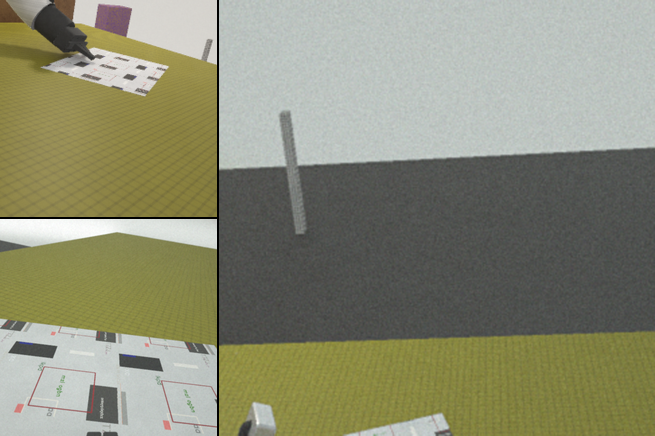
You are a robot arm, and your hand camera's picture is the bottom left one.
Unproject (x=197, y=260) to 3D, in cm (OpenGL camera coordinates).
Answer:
(32.2, 24.4, -83.3)

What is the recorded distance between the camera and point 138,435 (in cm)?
15.8

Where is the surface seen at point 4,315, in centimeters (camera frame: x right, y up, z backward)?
(-13.2, 1.6, -28.3)

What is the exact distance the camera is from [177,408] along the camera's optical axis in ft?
0.607

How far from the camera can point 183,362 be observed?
0.244m

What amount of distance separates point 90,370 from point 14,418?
7.7 centimetres

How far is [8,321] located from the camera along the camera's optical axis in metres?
0.269

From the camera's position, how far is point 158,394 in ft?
0.645

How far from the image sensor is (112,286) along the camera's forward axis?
0.437 metres

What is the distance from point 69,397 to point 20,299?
0.206 m

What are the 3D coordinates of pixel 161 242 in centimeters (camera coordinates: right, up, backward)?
(27.2, 43.5, -117.1)

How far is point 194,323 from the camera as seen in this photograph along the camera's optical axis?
339mm

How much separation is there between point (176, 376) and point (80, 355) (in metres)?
0.096

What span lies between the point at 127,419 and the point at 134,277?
39.7cm

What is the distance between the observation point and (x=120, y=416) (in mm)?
170

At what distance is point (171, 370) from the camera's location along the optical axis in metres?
0.229
